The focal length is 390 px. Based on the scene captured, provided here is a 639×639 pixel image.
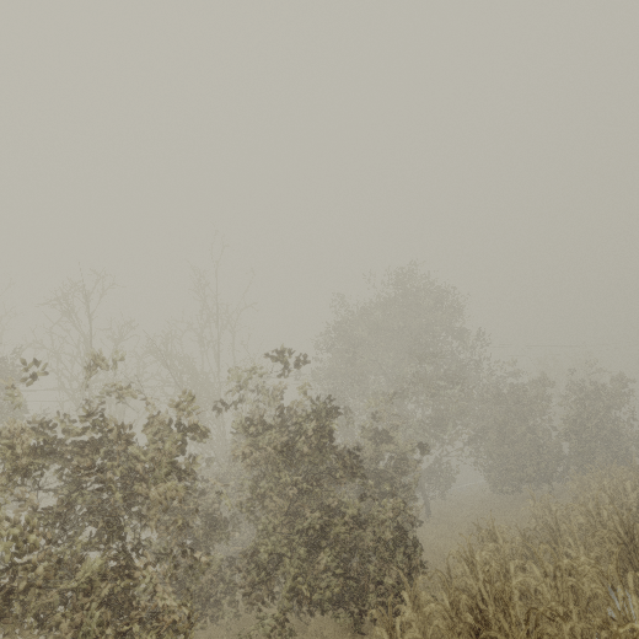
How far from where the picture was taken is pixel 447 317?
2347cm

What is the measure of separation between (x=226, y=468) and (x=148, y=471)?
389 inches

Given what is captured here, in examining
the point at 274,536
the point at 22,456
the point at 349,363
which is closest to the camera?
the point at 22,456

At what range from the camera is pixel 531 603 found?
6.15m

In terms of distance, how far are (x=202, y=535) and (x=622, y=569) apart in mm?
8498

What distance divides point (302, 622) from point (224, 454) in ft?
29.9

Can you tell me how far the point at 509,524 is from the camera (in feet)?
49.1

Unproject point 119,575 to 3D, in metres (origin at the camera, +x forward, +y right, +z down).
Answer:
(5.09, -2.73, 3.54)

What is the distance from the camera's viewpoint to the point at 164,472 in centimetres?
519

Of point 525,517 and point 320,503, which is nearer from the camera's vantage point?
point 320,503

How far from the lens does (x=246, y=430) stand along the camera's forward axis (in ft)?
25.5

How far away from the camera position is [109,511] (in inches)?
221

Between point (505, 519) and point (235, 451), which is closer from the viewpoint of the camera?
point (235, 451)

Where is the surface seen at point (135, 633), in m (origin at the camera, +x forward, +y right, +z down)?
(4.98, -2.49, 4.28)

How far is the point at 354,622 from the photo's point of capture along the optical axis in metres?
7.85

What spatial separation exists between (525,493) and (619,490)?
478 inches

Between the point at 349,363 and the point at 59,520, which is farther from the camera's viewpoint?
the point at 349,363

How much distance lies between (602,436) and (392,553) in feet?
58.0

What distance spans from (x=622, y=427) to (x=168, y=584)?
23.5m

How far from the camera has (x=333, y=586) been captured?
7918mm

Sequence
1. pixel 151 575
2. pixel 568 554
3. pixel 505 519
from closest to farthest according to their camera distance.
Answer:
pixel 151 575, pixel 568 554, pixel 505 519

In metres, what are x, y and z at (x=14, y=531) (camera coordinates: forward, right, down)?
(4.08, -3.31, 2.33)

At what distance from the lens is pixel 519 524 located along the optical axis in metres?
14.5
